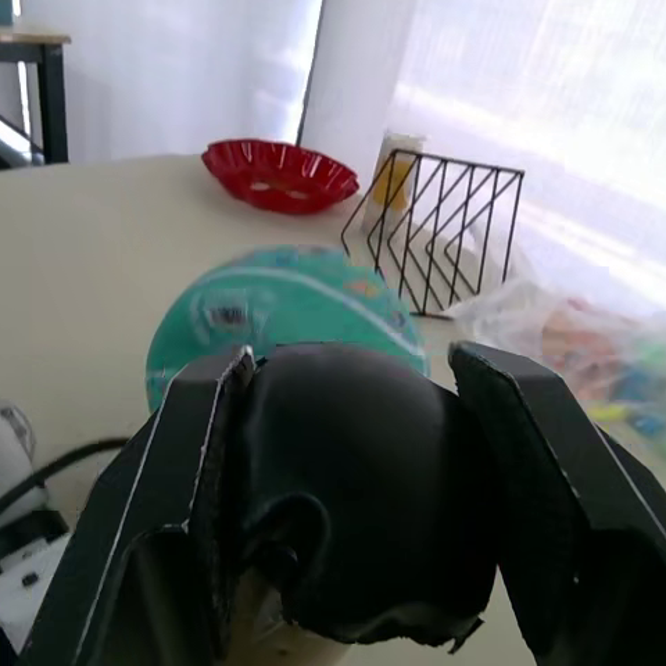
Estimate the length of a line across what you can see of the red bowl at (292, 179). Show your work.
Physical size ≈ 22.8 cm
Opposite edges: (204, 162), (355, 192)
Apparent size = √((355 - 204)² + (192 - 162)²) = 154 px
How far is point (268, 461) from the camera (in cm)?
6.9
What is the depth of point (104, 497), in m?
0.061
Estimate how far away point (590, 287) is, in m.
0.790
